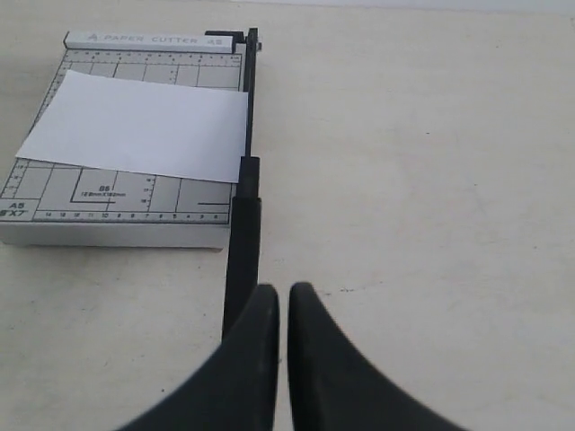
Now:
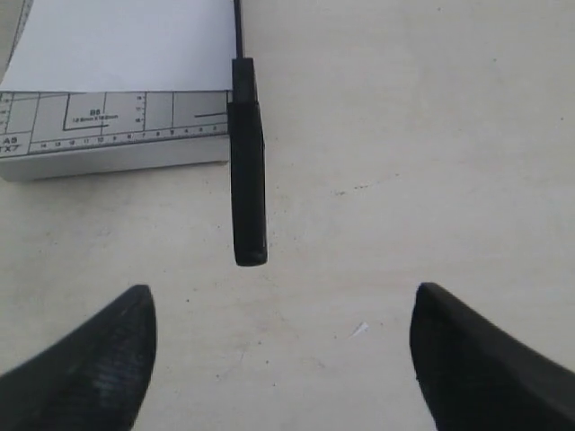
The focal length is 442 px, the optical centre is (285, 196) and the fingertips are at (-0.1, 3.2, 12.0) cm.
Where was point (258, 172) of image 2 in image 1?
[254, 265]
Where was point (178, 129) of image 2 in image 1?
[180, 214]
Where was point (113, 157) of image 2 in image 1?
[114, 233]
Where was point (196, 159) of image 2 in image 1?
[193, 244]
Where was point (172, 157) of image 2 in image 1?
[169, 239]
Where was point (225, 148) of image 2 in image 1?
[222, 237]
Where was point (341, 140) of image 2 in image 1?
[331, 242]
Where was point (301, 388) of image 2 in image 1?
out of view
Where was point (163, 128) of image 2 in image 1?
[166, 211]
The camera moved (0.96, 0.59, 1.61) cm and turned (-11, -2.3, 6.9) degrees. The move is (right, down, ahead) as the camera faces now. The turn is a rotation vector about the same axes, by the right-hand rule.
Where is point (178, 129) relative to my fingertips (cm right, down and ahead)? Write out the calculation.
Same point in image 1: (180, 214)
Lens distortion: small
Without the rotation = (180, 214) rotated by (11, 2.3, -6.9) degrees = (196, 141)
Disparity in x = 196 - 178 = 18 px
Pixels from centre = 196 - 285 = -89 px
Depth = (focal length · move right - pixels from centre · move ahead) / disparity = (442 · 0.96 - (-89) · 1.61) / 18 = (424.32 - (-143.29)) / 18 = 567.61 / 18 = 31.5 cm
Right of the camera = (x - centre x) · depth / focal length = (178 - 285) · 31.5 / 442 = -7.6 cm
Down from the camera = (y - centre y) · depth / focal length = (129 - 196) · 31.5 / 442 = -4.8 cm
Offset = (right, down, depth) - fingertips = (-7.6, -4.8, 31.5) - (-0.1, 3.2, 12.0) = (-7.5, -8.0, 19.5) cm
Is that point where the fingertips would close? no
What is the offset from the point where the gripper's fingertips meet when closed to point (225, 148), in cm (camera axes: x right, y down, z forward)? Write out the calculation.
Same point in image 1: (222, 237)
Lens distortion: small
Without the rotation = (222, 237) rotated by (11, 2.3, -6.9) degrees = (240, 158)
Disparity in x = 240 - 225 = 15 px
Pixels from centre = 240 - 285 = -45 px
Depth = (focal length · move right - pixels from centre · move ahead) / disparity = (442 · 0.96 - (-45) · 1.61) / 15 = (424.32 - (-72.45)) / 15 = 496.77 / 15 = 33.1 cm
Right of the camera = (x - centre x) · depth / focal length = (225 - 285) · 33.1 / 442 = -4.5 cm
Down from the camera = (y - centre y) · depth / focal length = (148 - 196) · 33.1 / 442 = -3.6 cm
Offset = (right, down, depth) - fingertips = (-4.5, -3.6, 33.1) - (-0.1, 3.2, 12.0) = (-4.4, -6.8, 21.1) cm
Is that point where the fingertips would close? no
